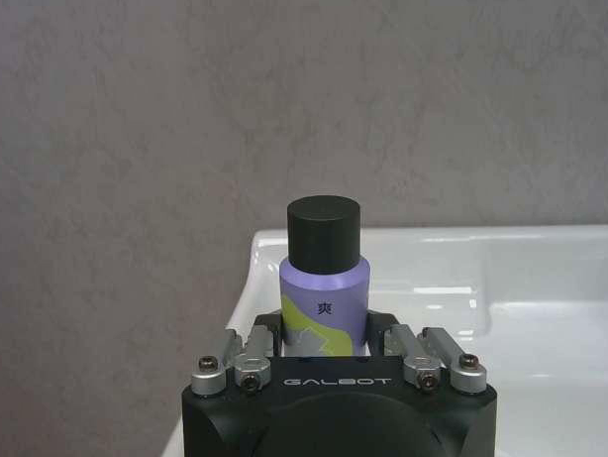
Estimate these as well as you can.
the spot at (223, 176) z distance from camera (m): 0.388
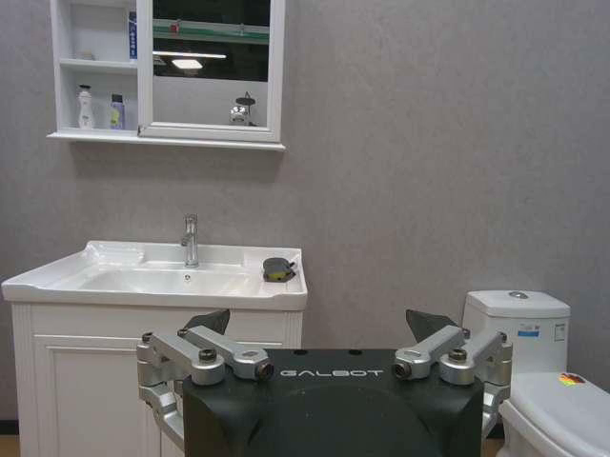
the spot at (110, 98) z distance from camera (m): 1.342
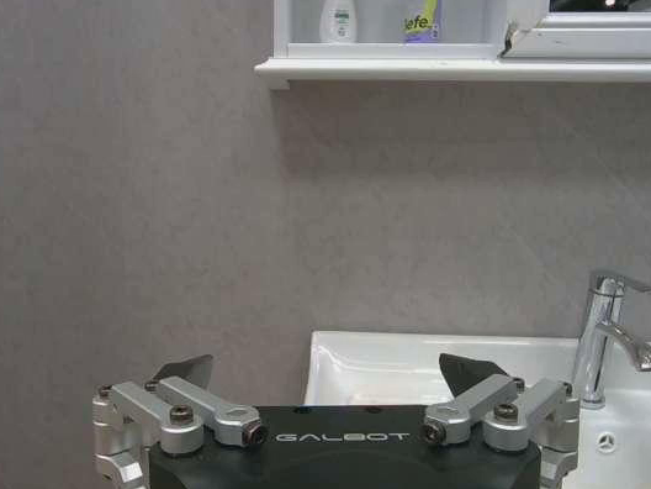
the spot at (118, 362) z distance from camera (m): 0.800
